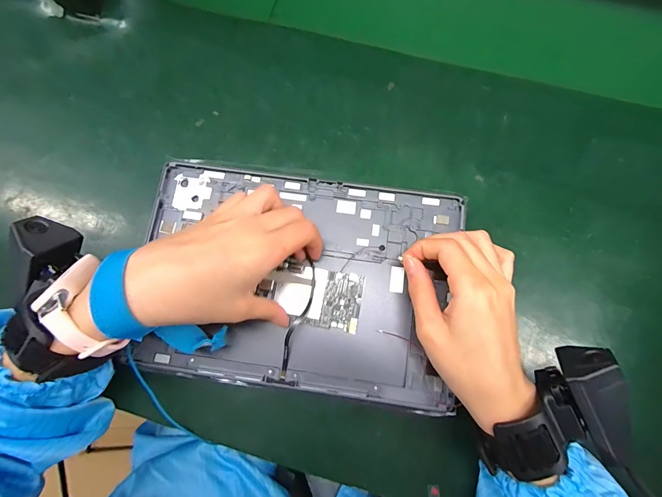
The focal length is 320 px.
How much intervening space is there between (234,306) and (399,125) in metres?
0.23

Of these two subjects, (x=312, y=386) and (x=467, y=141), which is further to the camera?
(x=467, y=141)

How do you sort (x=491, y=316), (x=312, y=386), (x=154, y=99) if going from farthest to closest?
(x=154, y=99) → (x=312, y=386) → (x=491, y=316)

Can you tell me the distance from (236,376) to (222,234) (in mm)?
115

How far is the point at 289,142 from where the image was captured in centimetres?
31.7

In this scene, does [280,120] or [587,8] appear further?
[587,8]

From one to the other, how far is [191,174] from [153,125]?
8.6cm

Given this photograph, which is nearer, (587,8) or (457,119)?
(457,119)

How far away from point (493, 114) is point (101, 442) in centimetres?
86.2

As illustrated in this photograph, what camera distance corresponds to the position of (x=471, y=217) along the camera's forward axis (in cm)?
29.7

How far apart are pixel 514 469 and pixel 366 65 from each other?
360 millimetres

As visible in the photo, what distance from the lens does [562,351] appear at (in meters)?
0.22

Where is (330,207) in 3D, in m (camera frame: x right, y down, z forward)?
(0.000, -0.035, 0.276)

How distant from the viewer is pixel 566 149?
306mm

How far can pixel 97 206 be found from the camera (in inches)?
12.19

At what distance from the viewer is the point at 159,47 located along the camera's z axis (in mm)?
340

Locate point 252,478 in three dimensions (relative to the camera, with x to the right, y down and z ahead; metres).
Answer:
(-0.084, 0.246, 0.348)

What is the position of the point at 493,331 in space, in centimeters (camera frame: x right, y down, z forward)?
(9.7, 5.0, 19.4)

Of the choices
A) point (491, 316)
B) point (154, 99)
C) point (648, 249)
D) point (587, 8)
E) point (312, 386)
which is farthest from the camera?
point (587, 8)

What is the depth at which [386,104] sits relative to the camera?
325mm

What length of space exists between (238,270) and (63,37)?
1.170ft

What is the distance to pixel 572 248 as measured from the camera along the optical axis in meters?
0.29

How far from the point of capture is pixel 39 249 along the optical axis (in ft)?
0.65
